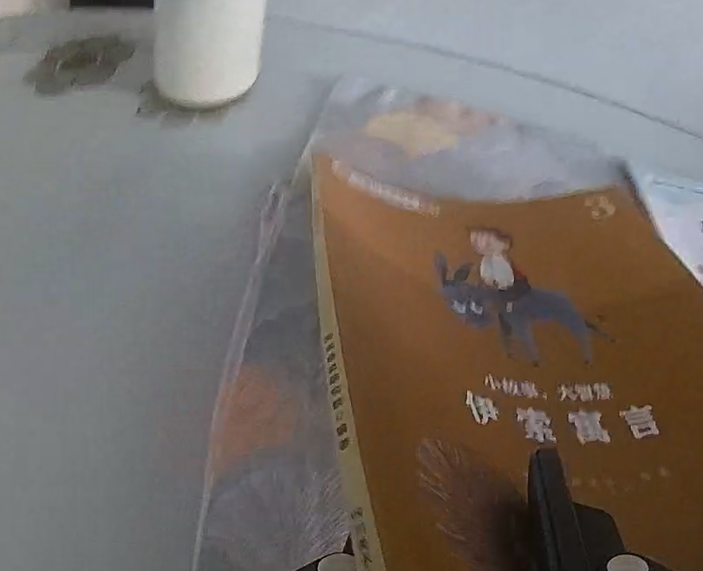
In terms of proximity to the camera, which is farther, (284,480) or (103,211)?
(103,211)

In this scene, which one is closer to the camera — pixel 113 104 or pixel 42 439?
pixel 42 439

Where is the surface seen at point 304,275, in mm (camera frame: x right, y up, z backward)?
(-19, 4, -215)

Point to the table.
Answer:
(9, 315)

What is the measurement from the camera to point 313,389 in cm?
18.2

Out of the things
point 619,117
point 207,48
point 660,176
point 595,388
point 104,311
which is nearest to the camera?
point 595,388

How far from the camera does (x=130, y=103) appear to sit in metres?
0.28

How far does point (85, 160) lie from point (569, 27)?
1.092 ft

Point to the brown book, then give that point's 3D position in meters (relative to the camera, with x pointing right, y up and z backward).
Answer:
(573, 358), at (0.075, -0.025, -0.169)

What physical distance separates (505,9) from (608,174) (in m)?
0.15

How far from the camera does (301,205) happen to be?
242 mm

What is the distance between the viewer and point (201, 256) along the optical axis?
0.22m

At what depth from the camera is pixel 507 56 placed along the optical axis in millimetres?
368

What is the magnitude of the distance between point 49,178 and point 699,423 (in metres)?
0.31

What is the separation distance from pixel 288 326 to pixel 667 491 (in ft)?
0.47

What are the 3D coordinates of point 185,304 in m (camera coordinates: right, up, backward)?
(-0.066, -0.006, -0.203)

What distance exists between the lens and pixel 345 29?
37.3cm

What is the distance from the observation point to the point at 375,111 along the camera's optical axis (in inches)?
11.87

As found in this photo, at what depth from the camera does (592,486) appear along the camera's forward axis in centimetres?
13.2
